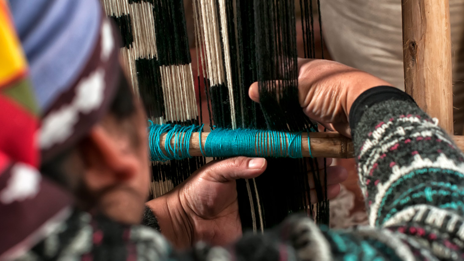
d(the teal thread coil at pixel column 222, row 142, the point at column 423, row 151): 7.2 inches
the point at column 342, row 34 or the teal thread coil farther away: the point at column 342, row 34
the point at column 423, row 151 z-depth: 12.9 inches
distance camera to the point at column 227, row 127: 18.4 inches
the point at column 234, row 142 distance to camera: 17.6 inches
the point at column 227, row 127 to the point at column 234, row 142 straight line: 1.0 inches
